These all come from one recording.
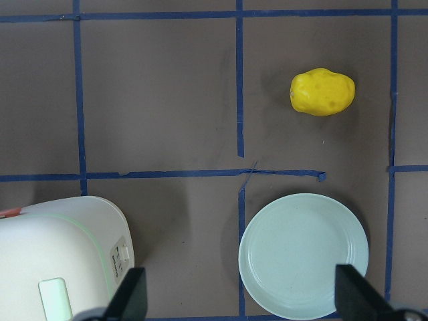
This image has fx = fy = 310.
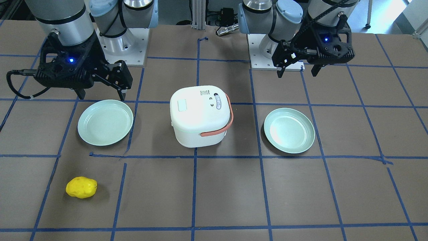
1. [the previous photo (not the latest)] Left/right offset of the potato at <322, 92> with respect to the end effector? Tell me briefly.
5.2 inches right.
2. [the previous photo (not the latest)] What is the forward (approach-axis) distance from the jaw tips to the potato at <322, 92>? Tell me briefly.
About 10.7 inches along the axis.
